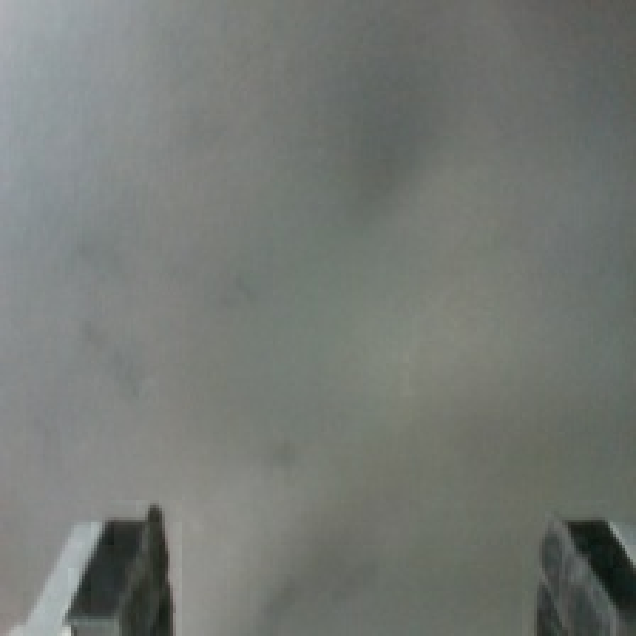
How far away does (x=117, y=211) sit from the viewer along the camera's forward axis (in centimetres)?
10.4

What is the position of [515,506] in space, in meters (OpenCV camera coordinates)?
(0.062, 0.035, 0.145)

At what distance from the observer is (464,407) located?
13.3cm

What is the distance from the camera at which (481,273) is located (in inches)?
4.80

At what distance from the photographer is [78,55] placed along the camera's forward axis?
9.4 cm

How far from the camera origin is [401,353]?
12.5 cm

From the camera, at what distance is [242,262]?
0.112 metres

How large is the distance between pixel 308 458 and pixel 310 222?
4.1 centimetres

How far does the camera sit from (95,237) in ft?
0.343

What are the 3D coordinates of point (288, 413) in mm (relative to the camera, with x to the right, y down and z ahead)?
(-10, 16, 125)

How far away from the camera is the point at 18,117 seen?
0.314 ft

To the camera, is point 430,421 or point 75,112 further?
point 430,421

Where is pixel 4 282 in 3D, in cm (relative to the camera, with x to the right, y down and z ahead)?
(-7.4, -0.4, 10.4)

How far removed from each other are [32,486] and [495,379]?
0.424 ft

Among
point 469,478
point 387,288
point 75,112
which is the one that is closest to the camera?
point 75,112

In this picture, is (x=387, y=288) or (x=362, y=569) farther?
(x=362, y=569)

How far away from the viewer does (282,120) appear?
0.341ft

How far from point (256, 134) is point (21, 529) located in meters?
0.090

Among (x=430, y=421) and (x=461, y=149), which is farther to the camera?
(x=430, y=421)

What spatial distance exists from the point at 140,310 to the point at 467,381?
9.0 centimetres

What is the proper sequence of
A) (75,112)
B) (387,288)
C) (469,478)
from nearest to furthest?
(75,112) < (387,288) < (469,478)

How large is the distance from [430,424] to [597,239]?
0.054 m

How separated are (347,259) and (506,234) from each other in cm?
4.3
